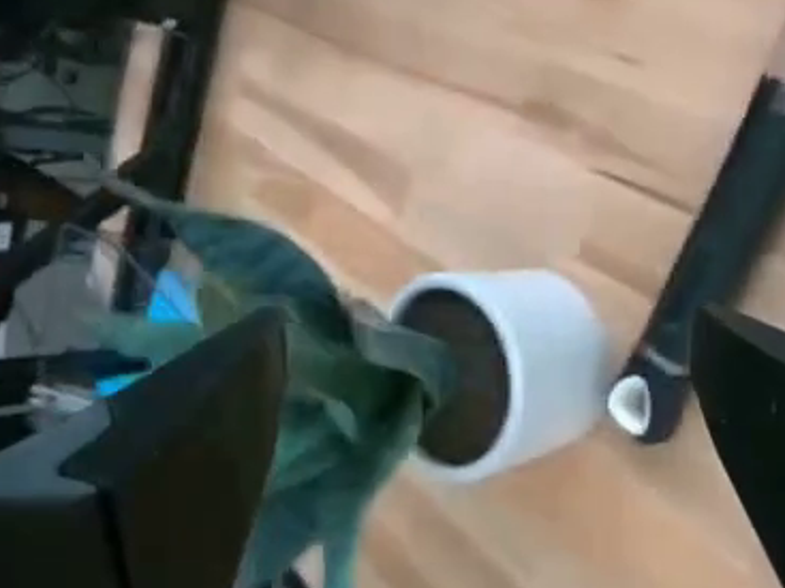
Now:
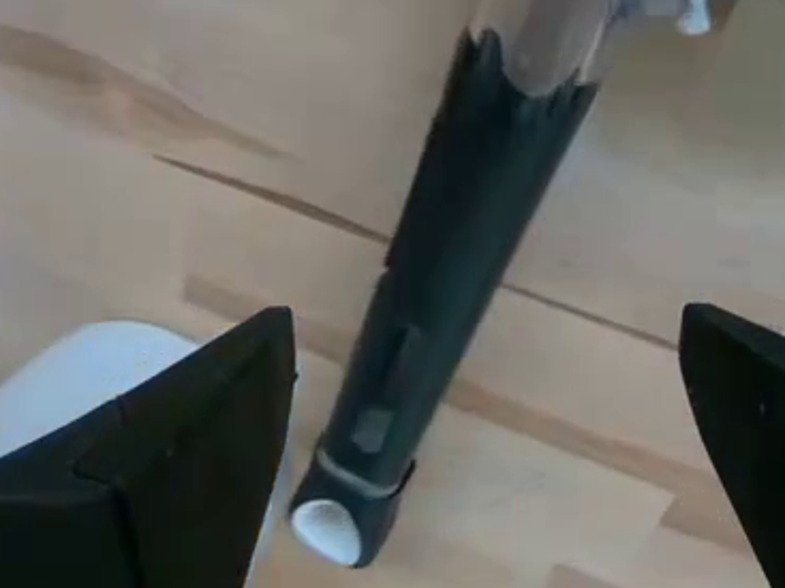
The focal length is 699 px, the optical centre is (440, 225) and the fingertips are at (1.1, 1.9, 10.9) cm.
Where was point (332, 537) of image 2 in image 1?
[633, 413]
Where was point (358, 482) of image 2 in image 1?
[663, 362]
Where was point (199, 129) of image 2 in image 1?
[614, 151]
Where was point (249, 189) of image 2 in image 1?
[635, 187]
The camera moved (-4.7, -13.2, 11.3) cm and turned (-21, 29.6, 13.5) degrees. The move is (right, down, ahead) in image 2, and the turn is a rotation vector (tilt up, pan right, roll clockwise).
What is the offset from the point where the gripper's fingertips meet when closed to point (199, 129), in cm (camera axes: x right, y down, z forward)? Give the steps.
Match in image 1: (614, 151)
Lens distortion: small
With the camera's turn undone = (614, 151) rotated by (21, -29.6, -13.5) degrees = (182, -138)
Shift in y = -138 - 129 = -267 px
Pixels from centre = -138 - 225 = -363 px
Depth = (focal length * move down - pixels from centre * move ahead) / shift = (699 * (-13.2) - (-363) * 11.3) / (-267) = (-9226.8 - (-4101.9)) / (-267) = -5124.9 / (-267) = 19.2 cm
Right of the camera = (x - centre x) * depth / focal length = (199 - 440) * 19.2 / 699 = -6.6 cm
Down from the camera = (y - centre y) * depth / focal length = (129 - 225) * 19.2 / 699 = -2.6 cm
From the fingertips = (right, down, depth) - fingertips = (-6.6, -2.6, 19.2) - (1.1, 1.9, 10.9) = (-7.7, -4.5, 8.3) cm
Is that point where the fingertips would close? no
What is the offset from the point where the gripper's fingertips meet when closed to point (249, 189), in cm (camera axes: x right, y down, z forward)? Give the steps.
Match in image 1: (635, 187)
Lens distortion: small
With the camera's turn undone = (635, 187) rotated by (21, -29.6, -13.5) degrees = (216, -96)
Shift in y = -96 - 189 = -285 px
Pixels from centre = -96 - 225 = -321 px
Depth = (focal length * move down - pixels from centre * move ahead) / shift = (699 * (-13.2) - (-321) * 11.3) / (-285) = (-9226.8 - (-3627.3)) / (-285) = -5599.5 / (-285) = 19.6 cm
Right of the camera = (x - centre x) * depth / focal length = (249 - 440) * 19.6 / 699 = -5.4 cm
Down from the camera = (y - centre y) * depth / focal length = (189 - 225) * 19.6 / 699 = -1.0 cm
From the fingertips = (right, down, depth) - fingertips = (-5.4, -1.0, 19.6) - (1.1, 1.9, 10.9) = (-6.5, -2.9, 8.7) cm
Is that point where the fingertips would close? no
